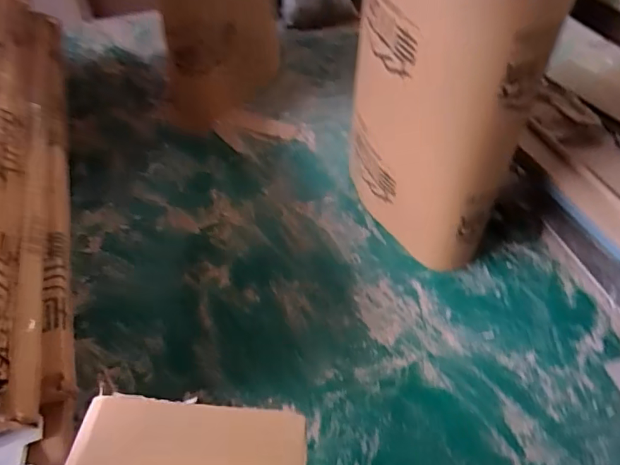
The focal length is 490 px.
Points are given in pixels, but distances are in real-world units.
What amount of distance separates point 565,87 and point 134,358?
1971 mm

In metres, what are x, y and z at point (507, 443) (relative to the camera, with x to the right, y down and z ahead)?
(0.574, 0.614, 1.369)

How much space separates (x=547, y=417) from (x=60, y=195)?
178.4 cm

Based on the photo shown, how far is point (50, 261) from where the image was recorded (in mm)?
1462

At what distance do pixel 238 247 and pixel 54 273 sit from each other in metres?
0.694

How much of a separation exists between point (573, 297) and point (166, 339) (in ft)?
4.802

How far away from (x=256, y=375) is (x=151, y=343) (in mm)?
374

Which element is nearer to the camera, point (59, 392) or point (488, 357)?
point (59, 392)

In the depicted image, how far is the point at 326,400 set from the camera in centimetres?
148.1

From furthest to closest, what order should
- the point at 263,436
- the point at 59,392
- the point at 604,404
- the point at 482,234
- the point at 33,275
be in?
the point at 482,234 > the point at 604,404 > the point at 33,275 > the point at 59,392 > the point at 263,436

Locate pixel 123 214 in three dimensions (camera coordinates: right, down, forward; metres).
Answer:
(-0.764, -0.068, 2.047)

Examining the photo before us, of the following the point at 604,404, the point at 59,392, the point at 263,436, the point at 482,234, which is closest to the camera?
the point at 263,436

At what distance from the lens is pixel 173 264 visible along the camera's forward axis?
1.860m

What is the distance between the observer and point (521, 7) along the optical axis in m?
1.264

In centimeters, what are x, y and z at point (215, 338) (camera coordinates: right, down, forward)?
(-31.6, 35.8, 163.6)

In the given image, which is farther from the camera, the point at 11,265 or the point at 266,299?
the point at 266,299

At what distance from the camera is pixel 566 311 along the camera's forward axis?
1.711 metres

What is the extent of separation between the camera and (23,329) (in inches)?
46.58

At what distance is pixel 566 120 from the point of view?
6.702ft

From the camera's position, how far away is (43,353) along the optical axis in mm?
1245

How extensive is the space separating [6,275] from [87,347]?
0.437 meters

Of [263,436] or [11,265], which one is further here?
[11,265]

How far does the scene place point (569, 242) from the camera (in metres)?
1.876
